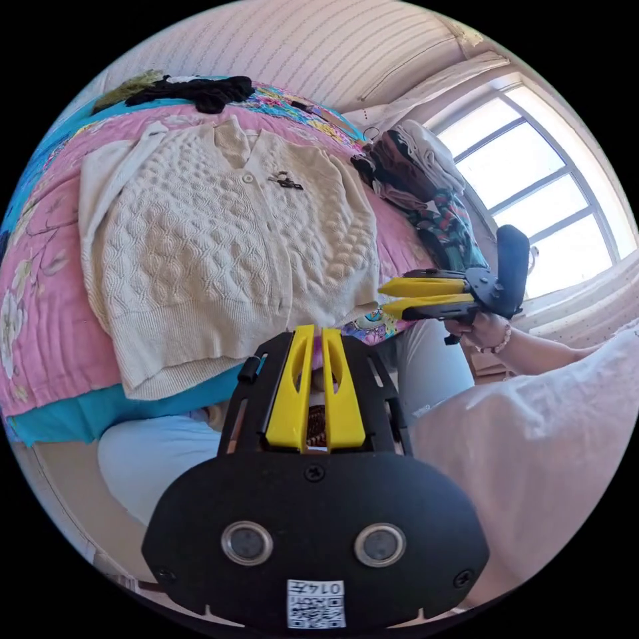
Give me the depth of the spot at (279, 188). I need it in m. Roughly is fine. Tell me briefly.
From the viewpoint of this photo, the spot at (279, 188) is 0.29 m away.

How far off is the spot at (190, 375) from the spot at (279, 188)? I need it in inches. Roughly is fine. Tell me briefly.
The Euclidean distance from the spot at (279, 188) to the spot at (190, 375) measures 13 in.

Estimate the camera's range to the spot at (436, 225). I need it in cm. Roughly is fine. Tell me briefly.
The camera is separated from the spot at (436, 225) by 55 cm.

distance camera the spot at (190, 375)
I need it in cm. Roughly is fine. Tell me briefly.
From the viewpoint of this photo, the spot at (190, 375) is 16 cm away.

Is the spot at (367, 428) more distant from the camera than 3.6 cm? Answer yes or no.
Yes

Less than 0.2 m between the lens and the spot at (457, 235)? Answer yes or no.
No

